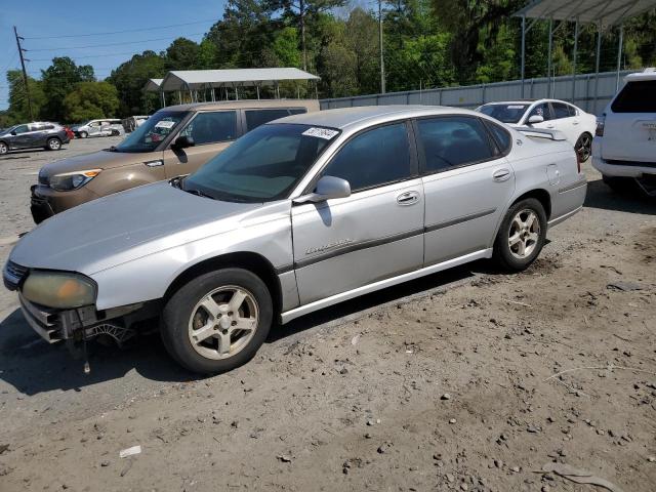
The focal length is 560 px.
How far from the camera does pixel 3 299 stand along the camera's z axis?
17.7 feet

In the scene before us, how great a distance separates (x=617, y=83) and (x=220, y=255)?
18485 mm

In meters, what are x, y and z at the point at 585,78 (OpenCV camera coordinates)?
(10.12, -6.58, 21.98)

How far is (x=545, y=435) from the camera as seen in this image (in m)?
2.92

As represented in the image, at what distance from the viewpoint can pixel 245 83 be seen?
117ft

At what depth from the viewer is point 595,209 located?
26.3ft

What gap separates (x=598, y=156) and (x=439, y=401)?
20.7 feet

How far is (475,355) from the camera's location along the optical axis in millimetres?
3812

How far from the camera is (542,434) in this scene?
115 inches

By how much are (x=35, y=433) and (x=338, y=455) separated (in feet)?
5.77

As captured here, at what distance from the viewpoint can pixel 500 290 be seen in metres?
4.95

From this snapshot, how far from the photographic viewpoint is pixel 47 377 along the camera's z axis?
3809mm

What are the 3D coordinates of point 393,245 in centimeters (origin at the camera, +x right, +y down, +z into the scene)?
(50, 0, 430)

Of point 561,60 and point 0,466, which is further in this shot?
point 561,60

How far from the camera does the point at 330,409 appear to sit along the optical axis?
10.7 feet

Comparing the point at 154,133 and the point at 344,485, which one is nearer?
the point at 344,485

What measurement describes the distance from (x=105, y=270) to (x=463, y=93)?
2795 centimetres

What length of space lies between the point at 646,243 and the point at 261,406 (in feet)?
16.3

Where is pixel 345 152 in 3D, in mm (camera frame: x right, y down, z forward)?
(133, -697, 4164)

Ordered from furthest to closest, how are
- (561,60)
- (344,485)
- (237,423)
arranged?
(561,60)
(237,423)
(344,485)

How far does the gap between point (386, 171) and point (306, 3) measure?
210ft

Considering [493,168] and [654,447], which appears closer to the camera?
[654,447]

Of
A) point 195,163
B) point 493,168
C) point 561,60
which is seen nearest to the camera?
point 493,168
